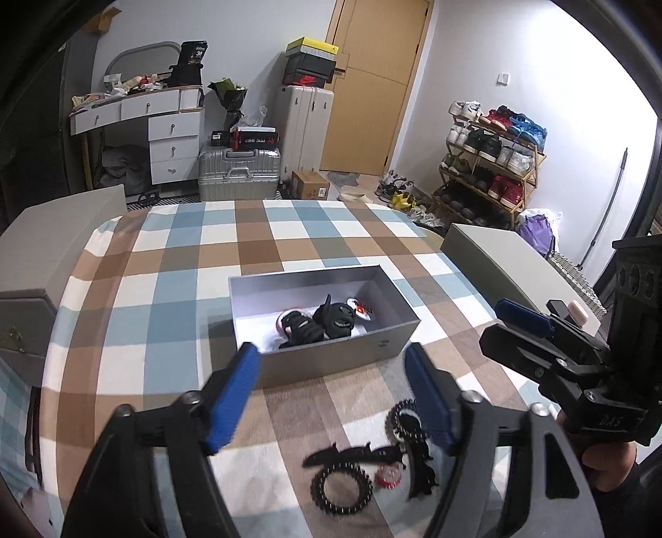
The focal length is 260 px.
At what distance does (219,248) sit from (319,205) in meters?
0.266

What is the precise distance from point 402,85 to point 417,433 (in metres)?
2.587

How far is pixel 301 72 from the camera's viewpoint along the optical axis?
1210mm

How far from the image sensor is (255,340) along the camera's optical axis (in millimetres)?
267

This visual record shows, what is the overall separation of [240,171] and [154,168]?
638mm

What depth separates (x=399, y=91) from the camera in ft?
5.939

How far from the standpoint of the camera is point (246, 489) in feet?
0.491

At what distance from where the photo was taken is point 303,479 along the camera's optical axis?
169mm

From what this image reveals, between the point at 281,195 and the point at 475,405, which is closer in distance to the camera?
the point at 475,405

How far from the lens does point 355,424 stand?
21.8 cm

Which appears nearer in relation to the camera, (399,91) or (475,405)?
(475,405)

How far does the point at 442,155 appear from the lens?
5.888ft

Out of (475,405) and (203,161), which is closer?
(475,405)

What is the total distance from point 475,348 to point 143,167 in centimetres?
200.8

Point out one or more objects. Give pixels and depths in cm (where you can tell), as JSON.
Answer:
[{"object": "shoe rack", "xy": [492, 165]}, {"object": "open grey box", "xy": [384, 343], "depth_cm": 25.2}, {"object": "black clip", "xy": [352, 453], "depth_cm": 18.7}, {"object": "checked cloth", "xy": [248, 248], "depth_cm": 39.2}]

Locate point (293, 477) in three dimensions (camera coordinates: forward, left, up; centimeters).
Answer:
(16.8, 3.2, -16.5)

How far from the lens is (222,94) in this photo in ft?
4.064

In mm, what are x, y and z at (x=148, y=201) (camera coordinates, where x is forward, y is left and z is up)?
(1289, 1195, 531)
